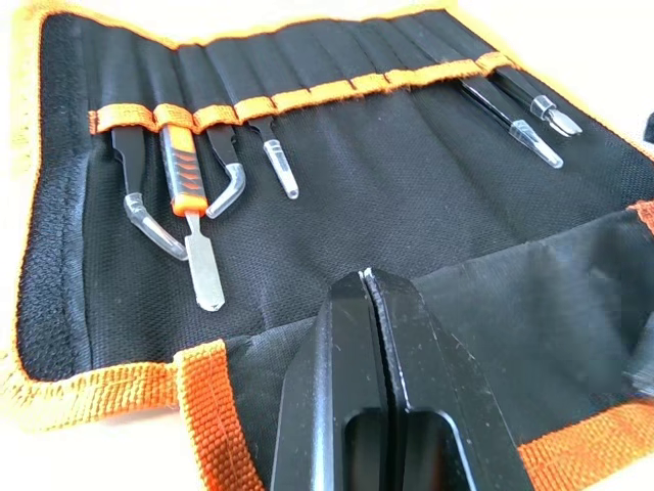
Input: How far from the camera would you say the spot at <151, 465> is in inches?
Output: 3.2 in
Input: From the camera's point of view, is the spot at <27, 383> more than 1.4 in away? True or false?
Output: True
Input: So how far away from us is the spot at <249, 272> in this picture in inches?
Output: 4.4 in
